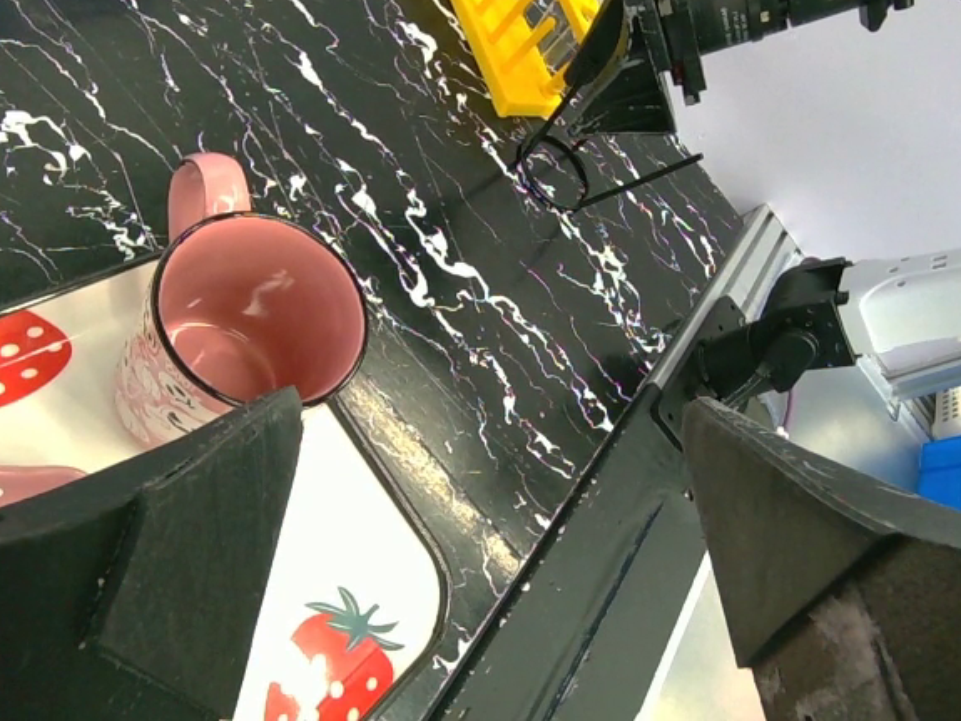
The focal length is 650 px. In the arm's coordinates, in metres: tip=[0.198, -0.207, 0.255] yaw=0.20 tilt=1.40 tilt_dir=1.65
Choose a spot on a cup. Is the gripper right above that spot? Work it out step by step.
Cup: at (249, 320)
Going straight down, the gripper lands at: (224, 550)
Offset right in the image ≈ -0.018 m, ignoring height (the point only appears right of the landing spot because of the viewpoint)
Offset up in the image ≈ 0.110 m
Image right, in the arm's axes = (cos(yaw), sin(yaw)) = (cos(0.20), sin(0.20)) = (0.980, 0.199)
Image up, in the arm's axes = (-sin(yaw), cos(yaw)) = (-0.199, 0.980)
Move = offset right × image right + offset up × image up = -0.018 × (0.980, 0.199) + 0.110 × (-0.199, 0.980) = (-0.040, 0.104) m
Goal = tip + move = (0.198, -0.207) + (-0.040, 0.104) = (0.158, -0.103) m
Distance to move = √((-0.040)² + 0.104²) = 0.111 m
Lined up (within 0.02 m)? 0.111 ≥ 0.02, so no
